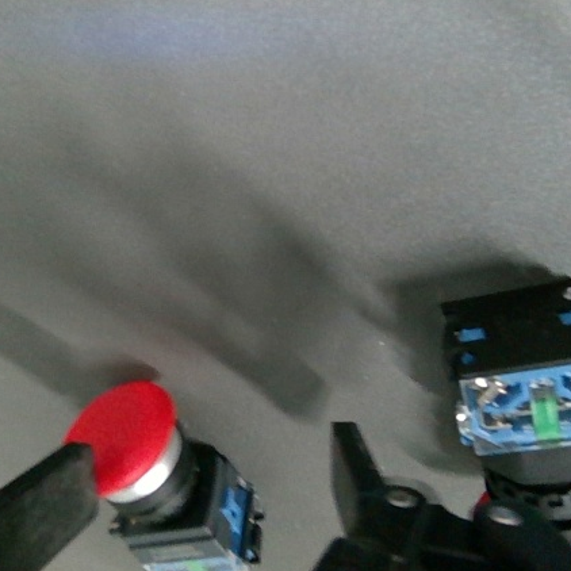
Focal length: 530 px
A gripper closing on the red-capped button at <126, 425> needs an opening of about 2.7 cm.
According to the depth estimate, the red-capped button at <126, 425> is 15.2 cm from the camera.
